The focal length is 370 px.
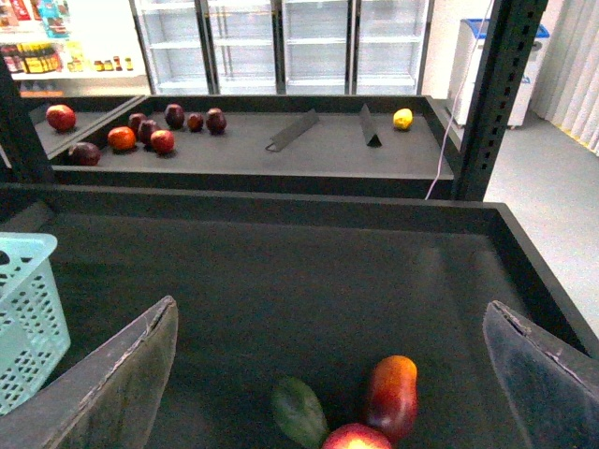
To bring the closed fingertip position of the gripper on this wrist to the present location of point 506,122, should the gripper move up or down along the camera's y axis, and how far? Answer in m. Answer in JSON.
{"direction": "up", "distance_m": 0.224}

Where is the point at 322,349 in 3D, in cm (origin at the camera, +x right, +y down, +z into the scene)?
(3.4, 18.1, 56.0)

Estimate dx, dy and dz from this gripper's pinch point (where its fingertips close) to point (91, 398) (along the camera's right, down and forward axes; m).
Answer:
(-0.044, 0.007, -0.036)

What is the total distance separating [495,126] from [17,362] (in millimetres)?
845

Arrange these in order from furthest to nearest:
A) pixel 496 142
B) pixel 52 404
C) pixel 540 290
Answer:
pixel 496 142
pixel 540 290
pixel 52 404

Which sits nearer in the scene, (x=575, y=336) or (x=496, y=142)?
(x=575, y=336)

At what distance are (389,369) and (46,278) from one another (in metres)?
0.465

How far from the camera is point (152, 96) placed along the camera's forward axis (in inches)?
61.99

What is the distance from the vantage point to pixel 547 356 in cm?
7.7

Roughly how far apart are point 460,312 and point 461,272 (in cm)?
11.2

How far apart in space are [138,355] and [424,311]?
0.611m

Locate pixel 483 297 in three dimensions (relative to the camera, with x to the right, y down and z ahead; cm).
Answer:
(32.3, 12.1, 65.3)

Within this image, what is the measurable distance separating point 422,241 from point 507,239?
161 mm

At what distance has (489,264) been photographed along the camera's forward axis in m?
0.730

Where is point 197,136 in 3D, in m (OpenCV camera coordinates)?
(-0.367, -0.335, 1.340)

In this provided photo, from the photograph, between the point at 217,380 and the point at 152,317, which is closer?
the point at 152,317

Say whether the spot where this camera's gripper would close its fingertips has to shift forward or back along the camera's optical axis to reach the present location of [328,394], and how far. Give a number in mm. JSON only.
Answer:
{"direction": "forward", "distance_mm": 395}

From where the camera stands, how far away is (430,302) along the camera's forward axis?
0.646 meters

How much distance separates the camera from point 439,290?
2.199ft

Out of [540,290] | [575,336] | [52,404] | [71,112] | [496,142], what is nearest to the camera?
[52,404]

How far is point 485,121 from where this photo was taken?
2.330ft

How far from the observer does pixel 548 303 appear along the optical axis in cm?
57.4

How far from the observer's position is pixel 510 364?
0.089 metres

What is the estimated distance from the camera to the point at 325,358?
544 millimetres

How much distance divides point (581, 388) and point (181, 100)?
5.508ft

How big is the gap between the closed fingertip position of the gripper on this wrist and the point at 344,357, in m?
0.479
